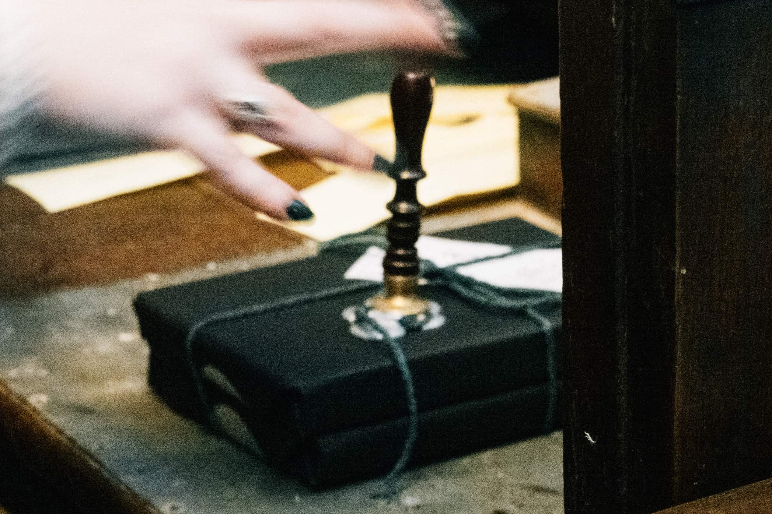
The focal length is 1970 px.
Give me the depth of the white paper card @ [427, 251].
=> approx. 89.1 cm
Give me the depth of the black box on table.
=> approx. 74.9 cm
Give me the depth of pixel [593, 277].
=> approx. 58.9 cm
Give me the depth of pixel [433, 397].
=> approx. 76.9 cm
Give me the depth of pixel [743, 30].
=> approx. 56.4 cm
